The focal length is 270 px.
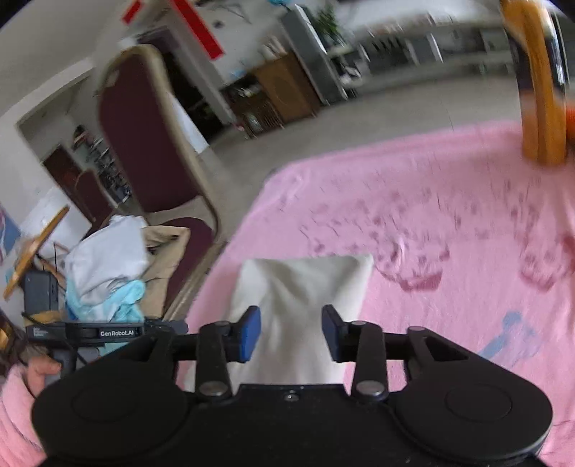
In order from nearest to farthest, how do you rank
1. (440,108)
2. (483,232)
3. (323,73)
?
1. (483,232)
2. (440,108)
3. (323,73)

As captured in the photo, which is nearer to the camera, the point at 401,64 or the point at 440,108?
the point at 440,108

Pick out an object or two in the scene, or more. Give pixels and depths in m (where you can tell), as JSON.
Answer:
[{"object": "maroon chair", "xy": [144, 144], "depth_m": 0.579}, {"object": "pink sleeve", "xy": [18, 406]}]

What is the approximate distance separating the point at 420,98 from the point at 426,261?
1.812 m

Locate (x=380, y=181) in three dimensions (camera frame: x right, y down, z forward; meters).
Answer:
(0.159, -0.125, 0.464)

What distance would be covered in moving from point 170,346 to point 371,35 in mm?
2359

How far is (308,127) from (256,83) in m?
0.706

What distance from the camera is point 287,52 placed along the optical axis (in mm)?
1823

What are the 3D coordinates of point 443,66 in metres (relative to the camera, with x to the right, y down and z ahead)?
(1.202, -1.467, 1.528)

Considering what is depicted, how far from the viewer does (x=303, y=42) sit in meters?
1.728

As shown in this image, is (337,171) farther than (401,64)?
No

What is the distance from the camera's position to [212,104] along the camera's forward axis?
3.324m

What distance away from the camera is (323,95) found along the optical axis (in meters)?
2.094

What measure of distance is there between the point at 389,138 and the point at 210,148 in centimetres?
268.5

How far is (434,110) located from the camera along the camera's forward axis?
1339 millimetres

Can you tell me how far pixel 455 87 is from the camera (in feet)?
4.751

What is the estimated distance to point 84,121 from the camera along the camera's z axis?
316.0 centimetres

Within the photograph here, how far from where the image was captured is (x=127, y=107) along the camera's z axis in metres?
0.526
